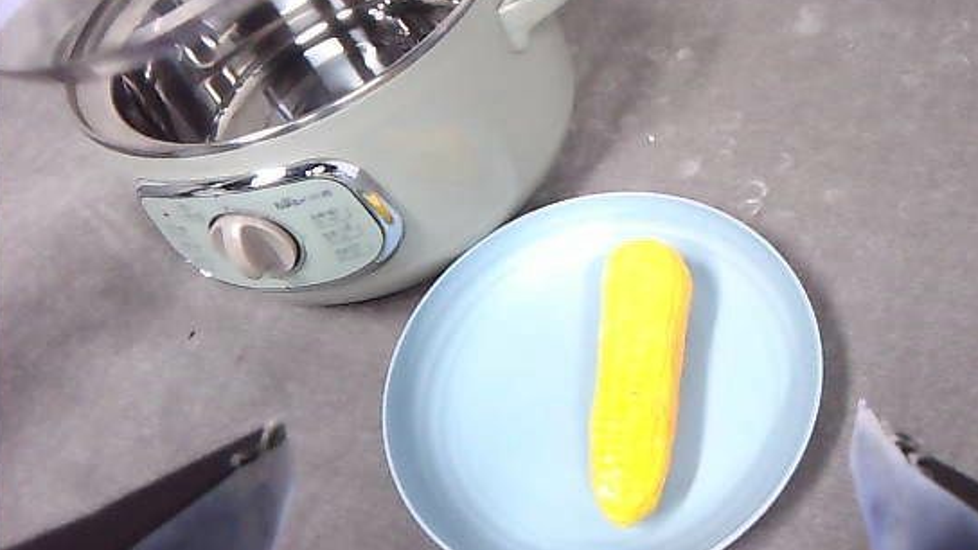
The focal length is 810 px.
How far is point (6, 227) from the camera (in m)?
0.576
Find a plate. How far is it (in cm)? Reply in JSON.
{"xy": [495, 401], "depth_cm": 38.8}
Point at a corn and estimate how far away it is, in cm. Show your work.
Pixel: (640, 378)
Endpoints: (621, 526), (652, 240)
Size in the image = √((652 - 621)² + (526 - 240)²) = 288 px
True size ≈ 12.9 cm
Distance = focal length × true size / size in the image = 810 × 12.9 / 288 = 36.3 cm
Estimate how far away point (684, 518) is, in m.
0.332
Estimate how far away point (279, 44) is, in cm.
49.8
